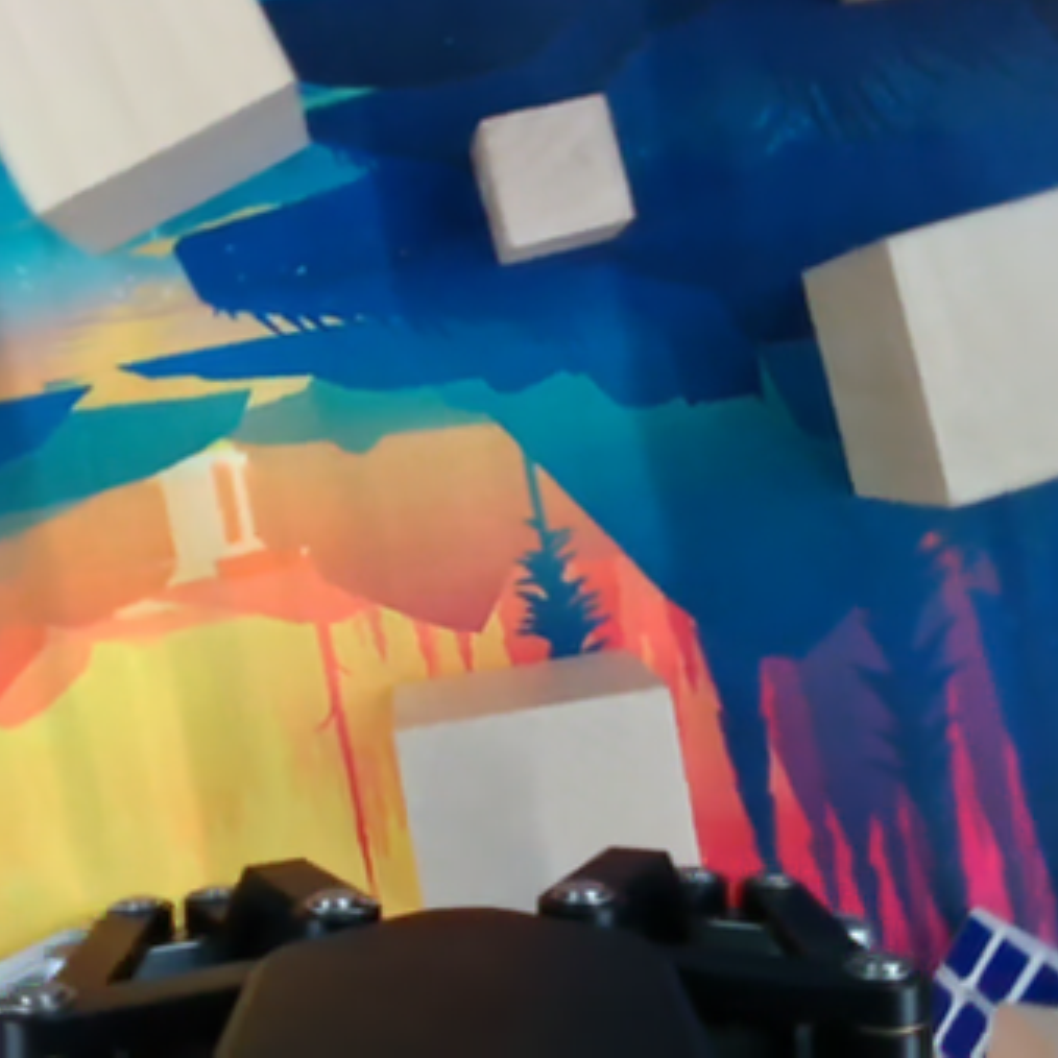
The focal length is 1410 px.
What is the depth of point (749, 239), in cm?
35.1
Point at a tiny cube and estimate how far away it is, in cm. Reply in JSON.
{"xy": [543, 148], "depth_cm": 31.9}
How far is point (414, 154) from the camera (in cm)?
34.6
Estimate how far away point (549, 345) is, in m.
0.350
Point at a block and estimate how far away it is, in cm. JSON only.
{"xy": [1009, 342], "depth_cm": 29.4}
